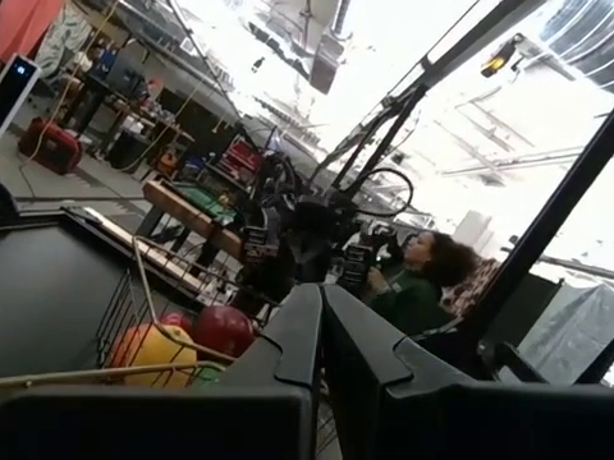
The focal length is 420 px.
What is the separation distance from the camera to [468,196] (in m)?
5.00

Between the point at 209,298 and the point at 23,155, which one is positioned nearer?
the point at 209,298

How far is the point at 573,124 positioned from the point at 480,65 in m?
0.93

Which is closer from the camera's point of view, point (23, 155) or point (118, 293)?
point (118, 293)

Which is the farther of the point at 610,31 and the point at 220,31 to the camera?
the point at 220,31

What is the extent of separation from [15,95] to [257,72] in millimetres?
3199

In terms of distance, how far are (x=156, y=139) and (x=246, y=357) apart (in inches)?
217.69

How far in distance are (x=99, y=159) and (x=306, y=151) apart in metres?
2.60

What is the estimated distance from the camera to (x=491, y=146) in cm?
473.9

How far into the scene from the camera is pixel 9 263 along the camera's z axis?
19.55 inches

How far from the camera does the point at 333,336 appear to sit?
86 mm

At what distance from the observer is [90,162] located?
16.142ft

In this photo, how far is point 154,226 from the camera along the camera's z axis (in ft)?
5.99

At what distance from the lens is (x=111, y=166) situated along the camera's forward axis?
5.08 metres

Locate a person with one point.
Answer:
[426, 276]

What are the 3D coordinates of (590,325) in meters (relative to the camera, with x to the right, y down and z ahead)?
(1.756, 0.593, 2.634)

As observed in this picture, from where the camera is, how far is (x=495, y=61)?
3556 mm

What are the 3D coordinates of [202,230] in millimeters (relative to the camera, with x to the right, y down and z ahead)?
(-455, 3, 1782)
